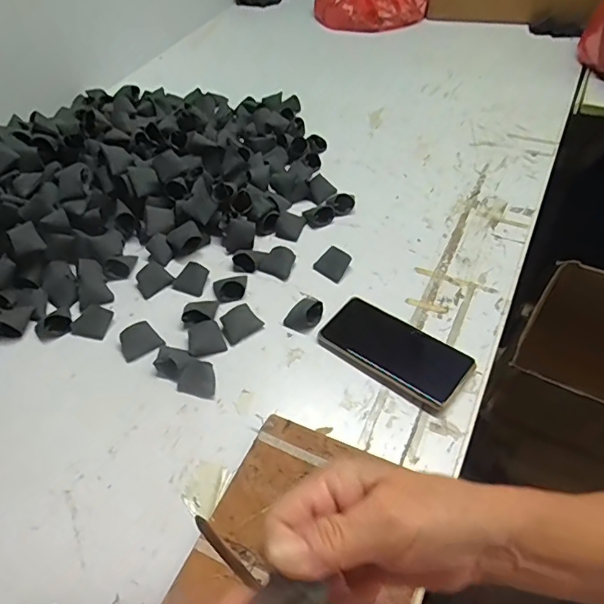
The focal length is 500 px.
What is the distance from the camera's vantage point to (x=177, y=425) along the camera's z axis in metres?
0.510

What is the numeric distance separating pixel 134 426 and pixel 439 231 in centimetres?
45.6

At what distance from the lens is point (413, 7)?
1.115m

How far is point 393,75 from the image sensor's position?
0.935 meters

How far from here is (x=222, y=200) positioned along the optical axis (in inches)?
27.18

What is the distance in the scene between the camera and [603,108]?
81.7 cm

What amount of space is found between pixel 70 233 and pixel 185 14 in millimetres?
832

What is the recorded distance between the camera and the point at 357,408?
19.97 inches

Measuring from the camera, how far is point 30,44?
1050 millimetres

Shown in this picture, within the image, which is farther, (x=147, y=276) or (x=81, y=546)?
(x=147, y=276)

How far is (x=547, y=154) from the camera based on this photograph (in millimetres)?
765

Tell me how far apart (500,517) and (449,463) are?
24.0 centimetres

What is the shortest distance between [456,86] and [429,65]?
0.263ft

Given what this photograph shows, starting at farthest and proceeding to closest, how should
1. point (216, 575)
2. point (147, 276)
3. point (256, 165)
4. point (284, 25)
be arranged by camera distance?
point (284, 25) > point (256, 165) > point (147, 276) > point (216, 575)

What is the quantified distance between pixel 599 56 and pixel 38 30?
106.6 cm

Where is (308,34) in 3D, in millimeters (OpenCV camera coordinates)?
(15, -598, 1127)

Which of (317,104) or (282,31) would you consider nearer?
(317,104)

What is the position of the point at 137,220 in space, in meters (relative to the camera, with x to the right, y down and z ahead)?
(-0.229, -0.113, 0.701)

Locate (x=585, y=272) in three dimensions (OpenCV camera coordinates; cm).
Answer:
(57.9, -6.0, 101.1)

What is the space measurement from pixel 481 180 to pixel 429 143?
0.121 metres

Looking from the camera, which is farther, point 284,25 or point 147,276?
point 284,25

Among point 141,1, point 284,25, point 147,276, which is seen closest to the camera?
point 147,276

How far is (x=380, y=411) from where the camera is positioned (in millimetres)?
503
